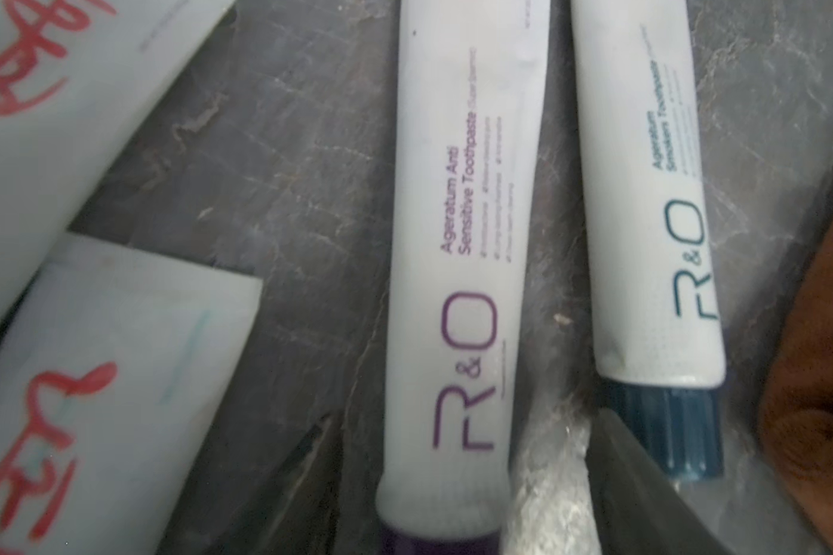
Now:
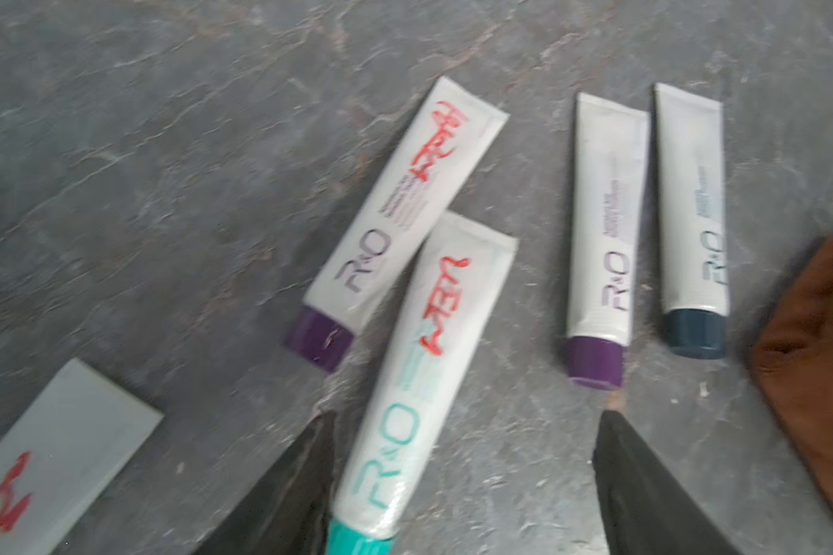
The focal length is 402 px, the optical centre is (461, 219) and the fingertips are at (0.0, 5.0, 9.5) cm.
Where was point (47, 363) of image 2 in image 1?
out of view
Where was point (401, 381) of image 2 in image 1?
out of view
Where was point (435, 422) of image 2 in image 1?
out of view
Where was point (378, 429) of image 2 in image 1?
out of view
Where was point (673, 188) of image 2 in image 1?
[605, 110]
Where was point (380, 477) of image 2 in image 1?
out of view
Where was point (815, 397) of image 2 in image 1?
out of view
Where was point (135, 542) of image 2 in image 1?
out of view
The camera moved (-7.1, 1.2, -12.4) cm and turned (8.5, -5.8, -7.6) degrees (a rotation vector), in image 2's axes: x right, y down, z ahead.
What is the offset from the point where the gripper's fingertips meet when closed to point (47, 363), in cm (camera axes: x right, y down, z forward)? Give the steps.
Same point in image 1: out of view, so can't triangulate
Estimated depth ≈ 17.5 cm
Right of the camera ≈ -18.1 cm
Down from the camera ≈ 5.9 cm
From the fingertips = (right, down, depth) - fingertips = (-18.1, 5.9, 17.5) - (0.0, 5.0, 9.5) = (-18.1, 0.9, 8.0) cm
Is that point where the fingertips would close? no
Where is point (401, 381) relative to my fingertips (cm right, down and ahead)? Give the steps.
Same point in image 1: out of view, so can't triangulate
Estimated depth ≈ 17.6 cm
Right of the camera ≈ -2.6 cm
Down from the camera ≈ 6.7 cm
From the fingertips = (right, down, depth) - fingertips = (-2.6, 6.7, 17.6) - (0.0, 5.0, 9.5) = (-2.6, 1.7, 8.1) cm
Is that point where the fingertips would close? no
